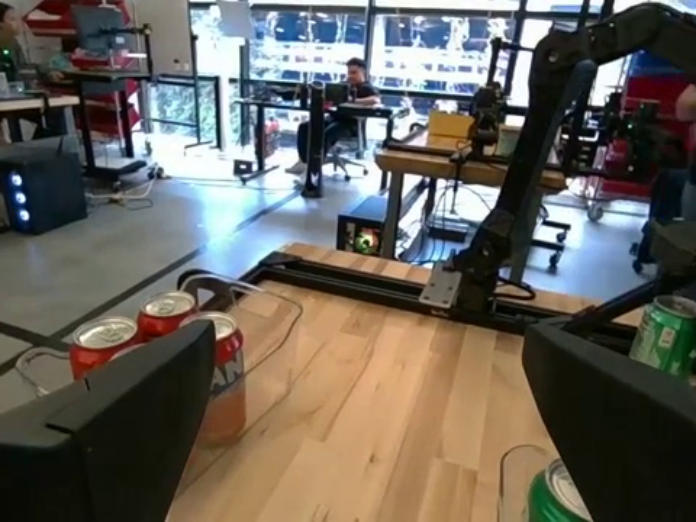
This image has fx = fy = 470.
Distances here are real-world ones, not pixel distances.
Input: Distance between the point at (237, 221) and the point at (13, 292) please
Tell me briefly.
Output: About 1.58 m apart.
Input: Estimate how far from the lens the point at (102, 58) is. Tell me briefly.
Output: The point at (102, 58) sits about 3.62 m away.
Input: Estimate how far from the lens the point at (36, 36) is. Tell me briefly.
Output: Somewhere near 3.59 m.
